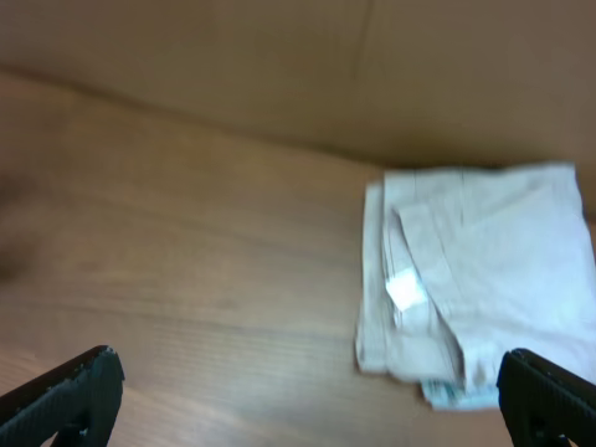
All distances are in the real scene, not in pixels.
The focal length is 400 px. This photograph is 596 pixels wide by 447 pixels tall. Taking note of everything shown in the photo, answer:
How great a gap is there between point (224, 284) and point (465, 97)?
1.186ft

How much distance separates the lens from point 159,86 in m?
0.559

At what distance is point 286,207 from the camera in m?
0.567

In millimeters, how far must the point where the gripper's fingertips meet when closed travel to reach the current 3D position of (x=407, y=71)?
388

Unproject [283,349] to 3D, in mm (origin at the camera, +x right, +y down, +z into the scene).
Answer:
(-17, 153, 492)

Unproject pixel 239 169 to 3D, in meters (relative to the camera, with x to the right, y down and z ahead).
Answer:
(-0.085, -0.079, 0.589)

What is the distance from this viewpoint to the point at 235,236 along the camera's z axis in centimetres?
54.7

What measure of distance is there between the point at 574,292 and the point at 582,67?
0.774 feet

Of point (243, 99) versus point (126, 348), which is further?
point (243, 99)

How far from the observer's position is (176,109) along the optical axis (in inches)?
24.05

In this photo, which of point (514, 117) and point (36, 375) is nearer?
point (514, 117)

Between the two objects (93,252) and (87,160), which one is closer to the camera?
(93,252)

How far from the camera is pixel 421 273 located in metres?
0.458

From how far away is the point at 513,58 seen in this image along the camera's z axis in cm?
36.5

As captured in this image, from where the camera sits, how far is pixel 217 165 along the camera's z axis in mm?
590

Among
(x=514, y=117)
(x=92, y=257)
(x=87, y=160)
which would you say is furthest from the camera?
(x=87, y=160)

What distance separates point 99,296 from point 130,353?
0.085 metres

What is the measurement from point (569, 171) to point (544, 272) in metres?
0.135

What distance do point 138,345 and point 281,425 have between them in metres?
0.194

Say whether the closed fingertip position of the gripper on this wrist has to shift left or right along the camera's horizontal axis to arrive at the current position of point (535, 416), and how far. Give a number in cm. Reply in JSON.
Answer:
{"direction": "right", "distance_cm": 4.6}

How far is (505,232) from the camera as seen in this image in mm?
462

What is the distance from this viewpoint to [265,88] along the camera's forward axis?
501mm

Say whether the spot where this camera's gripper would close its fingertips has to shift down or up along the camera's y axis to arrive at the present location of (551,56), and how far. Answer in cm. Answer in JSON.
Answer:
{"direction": "up", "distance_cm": 18.4}

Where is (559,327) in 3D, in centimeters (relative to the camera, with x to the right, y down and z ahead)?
(28.1, 11.1, 42.2)

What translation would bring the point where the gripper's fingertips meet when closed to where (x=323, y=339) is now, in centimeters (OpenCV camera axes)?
(2.9, 10.9, 40.3)

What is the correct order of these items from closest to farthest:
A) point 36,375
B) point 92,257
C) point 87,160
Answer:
point 36,375, point 92,257, point 87,160
